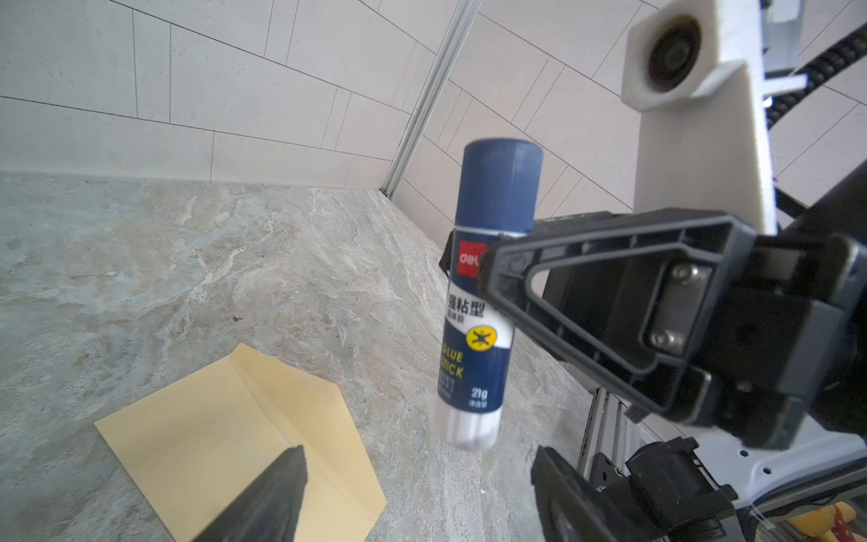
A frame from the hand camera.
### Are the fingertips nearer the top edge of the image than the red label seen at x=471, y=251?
No.

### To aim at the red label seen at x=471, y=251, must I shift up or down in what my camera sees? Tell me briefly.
Up in the wrist-cam view.

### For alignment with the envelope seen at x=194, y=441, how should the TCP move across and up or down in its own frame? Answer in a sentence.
Shift 19.2 centimetres left and 14.1 centimetres down.

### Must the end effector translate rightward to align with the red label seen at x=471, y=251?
Yes.

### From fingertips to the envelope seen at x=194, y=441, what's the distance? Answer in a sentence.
The envelope is 26.7 centimetres away.

